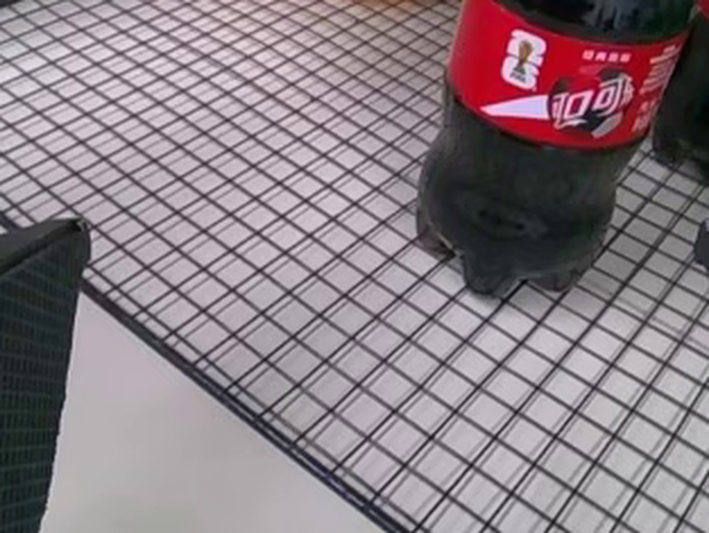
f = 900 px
Prompt: depth from camera for the cola bottle near (574, 12)
[m] Format: JSON
Response: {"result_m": 0.219}

Prompt: In terms of distance to the camera, which is greater: the spot at (673, 341) or the spot at (585, 493)? Format: JSON
Response: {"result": "spot at (673, 341)"}

Prompt: Who's farther from the camera here, the spot at (211, 164) or the spot at (506, 162)? Format: JSON
Response: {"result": "spot at (211, 164)"}

Prompt: Report the depth value at the spot at (331, 187). [m] Format: JSON
Response: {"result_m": 0.318}

Prompt: How far back from the lens is the spot at (655, 85)? [m] Format: JSON
Response: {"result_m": 0.237}

Prompt: How far away from the viewer does the spot at (528, 230) sit? [m] Format: JSON
Response: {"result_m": 0.264}

Prompt: Say how far the cola bottle near (574, 12) is from the spot at (655, 85). [m] Format: JSON
Response: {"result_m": 0.034}

Prompt: distance from the spot at (528, 230) to the spot at (585, 493)? [m] Format: JSON
Response: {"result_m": 0.074}

